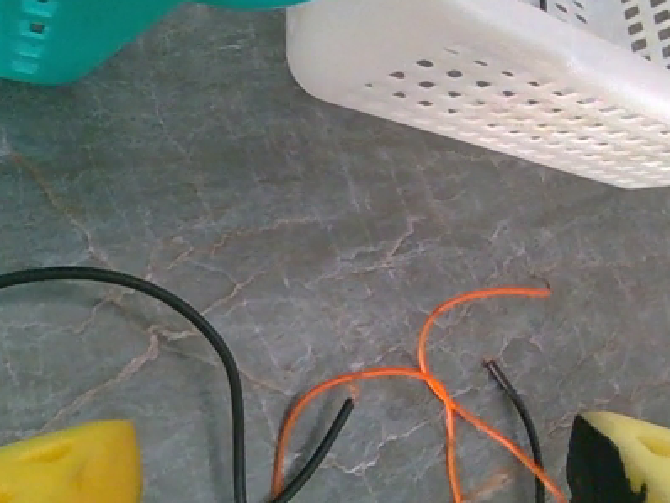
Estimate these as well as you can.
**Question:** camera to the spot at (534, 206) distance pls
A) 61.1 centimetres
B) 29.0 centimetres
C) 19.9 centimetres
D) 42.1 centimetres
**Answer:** B

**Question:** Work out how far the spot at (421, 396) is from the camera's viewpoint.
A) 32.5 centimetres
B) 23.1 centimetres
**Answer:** B

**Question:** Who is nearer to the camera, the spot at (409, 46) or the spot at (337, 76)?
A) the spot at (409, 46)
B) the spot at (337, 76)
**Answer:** A

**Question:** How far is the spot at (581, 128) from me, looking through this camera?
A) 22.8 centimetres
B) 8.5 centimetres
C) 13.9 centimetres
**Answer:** A

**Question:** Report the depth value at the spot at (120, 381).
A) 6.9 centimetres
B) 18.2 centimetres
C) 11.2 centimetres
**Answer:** B

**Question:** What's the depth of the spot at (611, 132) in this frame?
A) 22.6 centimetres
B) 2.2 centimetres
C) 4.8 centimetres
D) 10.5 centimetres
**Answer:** A

